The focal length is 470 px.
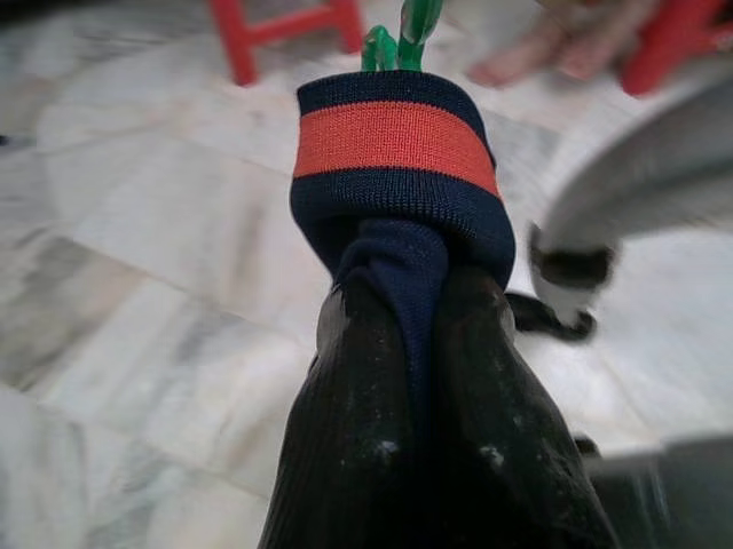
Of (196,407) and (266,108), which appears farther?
(266,108)

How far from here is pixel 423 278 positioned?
0.256 feet

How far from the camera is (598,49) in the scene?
3.028ft

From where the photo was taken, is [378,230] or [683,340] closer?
[378,230]

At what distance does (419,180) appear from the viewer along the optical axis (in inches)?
3.33

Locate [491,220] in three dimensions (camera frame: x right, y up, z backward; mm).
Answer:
(23, 10, -89)

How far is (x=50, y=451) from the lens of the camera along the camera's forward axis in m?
0.85

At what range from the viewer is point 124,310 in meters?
0.92

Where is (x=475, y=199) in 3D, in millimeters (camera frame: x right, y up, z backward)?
(20, 14, -87)

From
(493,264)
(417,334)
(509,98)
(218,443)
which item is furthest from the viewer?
(509,98)

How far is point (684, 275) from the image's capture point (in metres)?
0.88

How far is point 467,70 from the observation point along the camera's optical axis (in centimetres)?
108.3

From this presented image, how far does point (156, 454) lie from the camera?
2.725 ft

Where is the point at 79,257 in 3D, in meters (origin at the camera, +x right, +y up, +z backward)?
(-0.609, 0.032, -0.967)

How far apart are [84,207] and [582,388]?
1.07 m

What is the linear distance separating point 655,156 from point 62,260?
106.0 cm

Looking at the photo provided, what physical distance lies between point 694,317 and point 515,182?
1.366ft

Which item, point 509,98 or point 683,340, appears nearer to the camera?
point 683,340

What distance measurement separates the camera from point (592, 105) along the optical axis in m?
1.03

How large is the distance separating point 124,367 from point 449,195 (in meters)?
0.96

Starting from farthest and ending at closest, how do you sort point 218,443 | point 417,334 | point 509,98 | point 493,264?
point 509,98, point 218,443, point 493,264, point 417,334

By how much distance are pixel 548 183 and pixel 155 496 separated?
3.132ft
